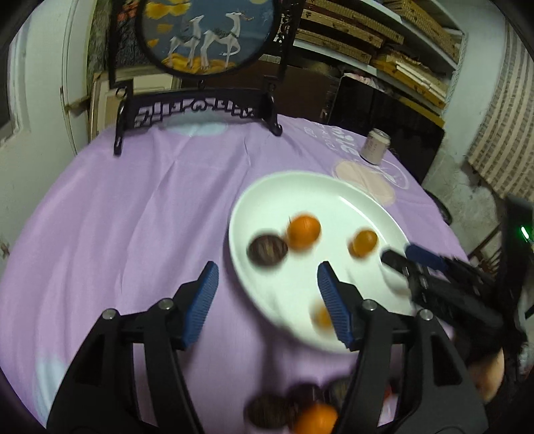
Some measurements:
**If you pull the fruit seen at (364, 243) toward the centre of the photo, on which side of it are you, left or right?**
Left.

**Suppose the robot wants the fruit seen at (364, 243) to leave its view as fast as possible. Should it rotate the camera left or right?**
Left.

